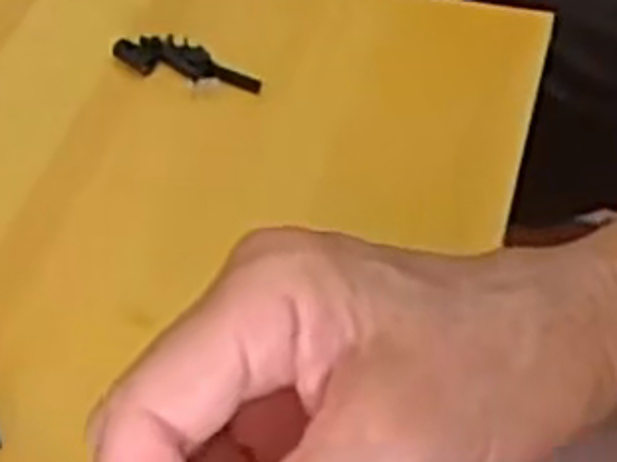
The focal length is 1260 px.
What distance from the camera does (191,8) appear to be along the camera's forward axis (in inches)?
20.24

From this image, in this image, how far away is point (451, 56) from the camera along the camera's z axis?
496 mm

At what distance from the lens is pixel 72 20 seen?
0.51 m

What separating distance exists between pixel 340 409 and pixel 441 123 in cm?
23.4

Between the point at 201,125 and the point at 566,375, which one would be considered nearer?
the point at 566,375

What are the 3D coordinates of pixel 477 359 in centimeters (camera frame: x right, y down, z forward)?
(3.5, 2.7, 26.1)

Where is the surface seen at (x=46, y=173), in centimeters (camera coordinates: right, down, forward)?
(-9.5, -2.1, 45.2)

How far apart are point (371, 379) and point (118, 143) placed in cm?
23.5

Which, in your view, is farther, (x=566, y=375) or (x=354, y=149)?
(x=354, y=149)

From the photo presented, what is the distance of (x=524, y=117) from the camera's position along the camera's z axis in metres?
0.47

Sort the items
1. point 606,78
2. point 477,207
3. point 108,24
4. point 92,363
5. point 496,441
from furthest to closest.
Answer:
point 606,78
point 108,24
point 477,207
point 92,363
point 496,441

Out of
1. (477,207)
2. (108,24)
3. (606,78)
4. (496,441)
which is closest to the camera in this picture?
(496,441)

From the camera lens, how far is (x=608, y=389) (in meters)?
0.28

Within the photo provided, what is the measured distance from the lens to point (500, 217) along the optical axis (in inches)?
17.90

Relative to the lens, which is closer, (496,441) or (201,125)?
(496,441)

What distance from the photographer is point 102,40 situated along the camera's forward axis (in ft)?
1.64

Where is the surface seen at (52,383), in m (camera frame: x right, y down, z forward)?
(-0.080, 0.048, 0.393)

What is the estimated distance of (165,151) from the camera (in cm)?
46.5

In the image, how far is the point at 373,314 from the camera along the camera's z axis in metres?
0.26

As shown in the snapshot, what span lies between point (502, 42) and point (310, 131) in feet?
0.29

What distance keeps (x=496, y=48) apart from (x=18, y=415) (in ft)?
0.77

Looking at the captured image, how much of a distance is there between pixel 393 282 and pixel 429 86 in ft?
0.74

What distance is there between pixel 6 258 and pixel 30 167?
0.05 metres
